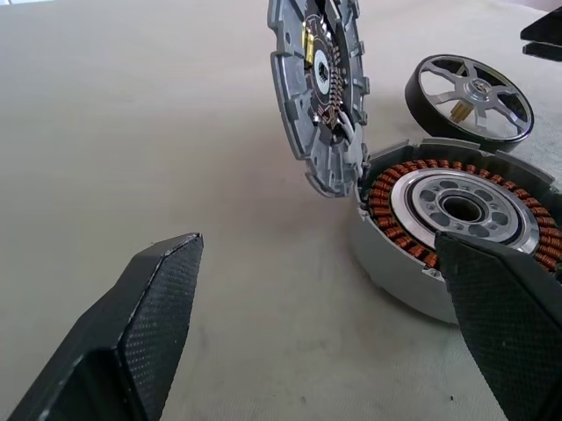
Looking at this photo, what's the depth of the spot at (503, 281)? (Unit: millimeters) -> It's about 70 millimeters away.
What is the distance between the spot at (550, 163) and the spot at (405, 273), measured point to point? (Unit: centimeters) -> Best guess: 16.6 centimeters.
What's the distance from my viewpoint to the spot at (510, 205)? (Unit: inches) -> The depth is 5.5 inches.
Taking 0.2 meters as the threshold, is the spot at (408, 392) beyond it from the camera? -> no
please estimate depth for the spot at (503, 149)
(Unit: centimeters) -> About 19.8 centimeters from the camera.
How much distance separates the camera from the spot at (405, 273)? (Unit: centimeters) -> Maybe 11.5 centimeters.
